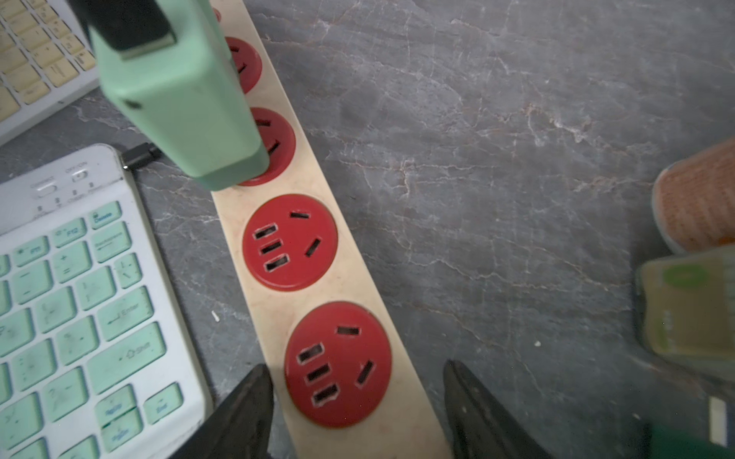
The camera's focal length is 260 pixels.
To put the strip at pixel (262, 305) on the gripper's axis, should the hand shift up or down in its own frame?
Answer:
Move the gripper up.
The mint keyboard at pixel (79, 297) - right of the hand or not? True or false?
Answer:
false
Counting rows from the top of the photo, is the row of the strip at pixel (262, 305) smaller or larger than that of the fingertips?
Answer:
The row number is smaller for the strip at pixel (262, 305).
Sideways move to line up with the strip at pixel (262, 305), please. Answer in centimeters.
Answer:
Roughly 3.5cm to the left.
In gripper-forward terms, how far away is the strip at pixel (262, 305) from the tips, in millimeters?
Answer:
Close to 7mm.
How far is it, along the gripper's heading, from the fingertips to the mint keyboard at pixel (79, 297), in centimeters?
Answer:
About 2.7cm.
